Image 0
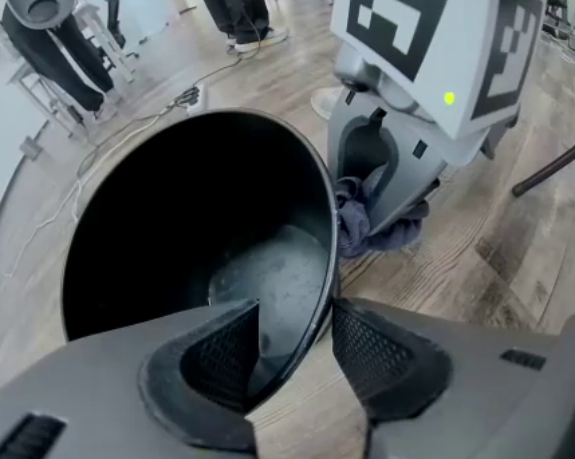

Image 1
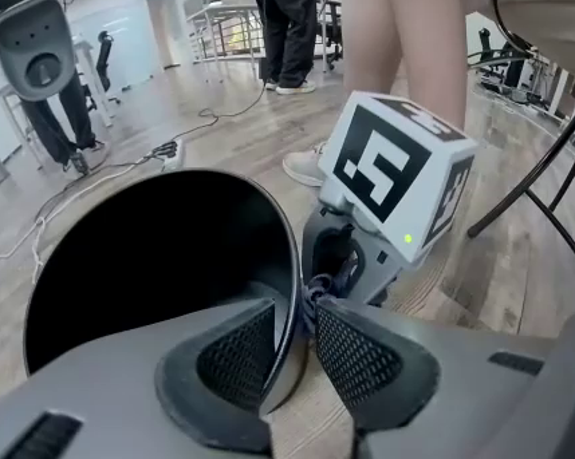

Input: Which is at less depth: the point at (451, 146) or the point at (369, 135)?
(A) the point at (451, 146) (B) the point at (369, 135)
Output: A
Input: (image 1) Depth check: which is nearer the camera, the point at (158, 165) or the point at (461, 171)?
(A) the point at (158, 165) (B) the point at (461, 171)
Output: B
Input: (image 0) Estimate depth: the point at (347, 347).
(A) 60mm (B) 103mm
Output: B
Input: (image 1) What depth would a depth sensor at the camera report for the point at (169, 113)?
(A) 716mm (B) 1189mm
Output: B
